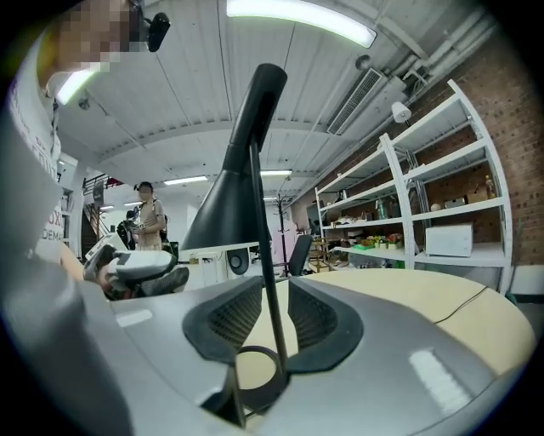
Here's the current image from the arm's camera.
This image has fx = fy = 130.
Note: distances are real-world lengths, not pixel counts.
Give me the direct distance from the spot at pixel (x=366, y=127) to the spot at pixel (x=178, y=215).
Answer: 6.1 m
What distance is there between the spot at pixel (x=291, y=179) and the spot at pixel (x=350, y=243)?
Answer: 2.8 m
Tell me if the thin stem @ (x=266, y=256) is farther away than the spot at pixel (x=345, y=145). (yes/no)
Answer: No
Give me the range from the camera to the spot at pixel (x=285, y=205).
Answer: 5.5 m
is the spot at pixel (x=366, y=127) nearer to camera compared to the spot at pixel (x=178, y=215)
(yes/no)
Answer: Yes
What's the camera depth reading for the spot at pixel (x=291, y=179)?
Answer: 4.2 m
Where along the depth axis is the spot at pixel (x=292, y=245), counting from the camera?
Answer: 2.4 m
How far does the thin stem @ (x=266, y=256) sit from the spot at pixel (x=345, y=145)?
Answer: 3.5 m
